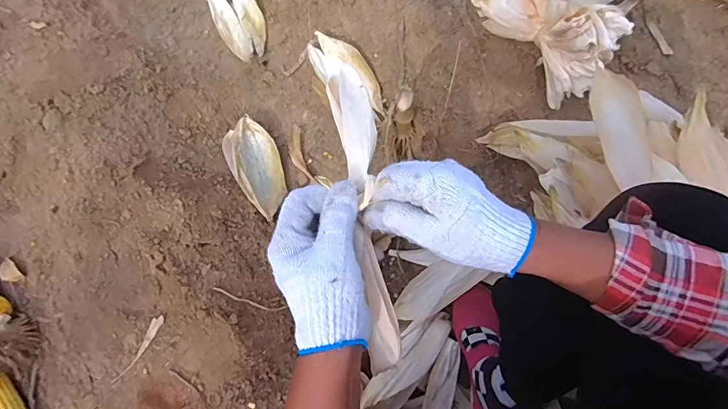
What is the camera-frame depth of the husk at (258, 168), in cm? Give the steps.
Edges: (226, 133), (273, 219)
Actual span parallel to the image plane ≈ 19.9 cm
Span in the image = √((273 - 226)² + (219 - 133)²) = 98 px
Focal length ≈ 420 px
Distance from the camera = focal length · actual span / span in the image = 420 · 19.9 / 98 = 85.3 cm
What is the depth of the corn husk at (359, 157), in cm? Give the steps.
Edges: (345, 64), (393, 365)
Actual span parallel to the image plane ≈ 27.3 cm
Span in the image = √((393 - 345)² + (365 - 64)²) = 305 px
Distance from the camera = focal length · actual span / span in the image = 420 · 27.3 / 305 = 37.6 cm
